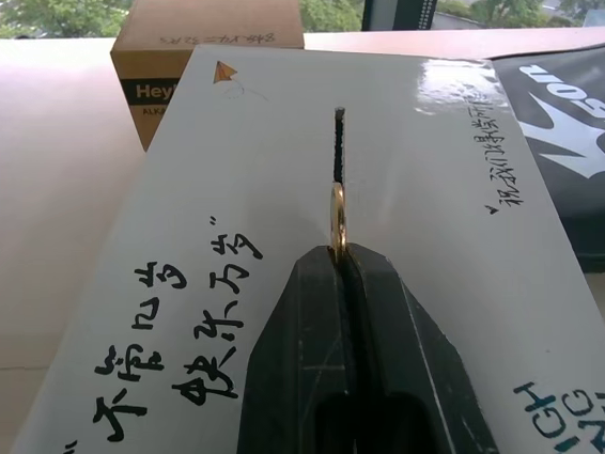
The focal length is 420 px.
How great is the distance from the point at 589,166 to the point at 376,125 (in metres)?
0.231

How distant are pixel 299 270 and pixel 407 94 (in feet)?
0.317

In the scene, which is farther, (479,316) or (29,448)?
(479,316)

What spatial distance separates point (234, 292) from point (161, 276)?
1.9cm

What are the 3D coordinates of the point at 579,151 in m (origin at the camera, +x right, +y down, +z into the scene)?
(0.200, -0.055, 0.301)

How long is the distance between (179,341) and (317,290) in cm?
3.6

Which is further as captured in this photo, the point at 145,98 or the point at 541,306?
the point at 145,98

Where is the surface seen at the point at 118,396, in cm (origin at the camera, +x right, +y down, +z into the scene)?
(-3.7, 3.4, 8.3)

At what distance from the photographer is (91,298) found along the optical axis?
0.098m

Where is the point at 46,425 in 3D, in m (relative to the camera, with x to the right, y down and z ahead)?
(-0.050, 0.039, 0.079)

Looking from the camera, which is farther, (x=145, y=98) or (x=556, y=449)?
(x=145, y=98)

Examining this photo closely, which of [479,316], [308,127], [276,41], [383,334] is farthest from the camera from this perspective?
[276,41]

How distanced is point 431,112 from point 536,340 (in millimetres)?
85

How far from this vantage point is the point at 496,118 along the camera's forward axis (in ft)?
0.479

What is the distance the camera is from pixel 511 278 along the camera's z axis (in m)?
0.105

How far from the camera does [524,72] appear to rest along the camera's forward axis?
36.8 centimetres

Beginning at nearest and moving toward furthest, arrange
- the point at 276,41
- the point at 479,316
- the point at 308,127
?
the point at 479,316 < the point at 308,127 < the point at 276,41

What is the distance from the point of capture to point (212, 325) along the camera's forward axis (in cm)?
9.4

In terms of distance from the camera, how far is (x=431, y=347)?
0.066 m

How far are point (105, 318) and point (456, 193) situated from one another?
0.328 feet

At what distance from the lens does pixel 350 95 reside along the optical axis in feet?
0.498

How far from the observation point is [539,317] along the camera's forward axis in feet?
0.319

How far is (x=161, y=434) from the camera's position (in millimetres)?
78
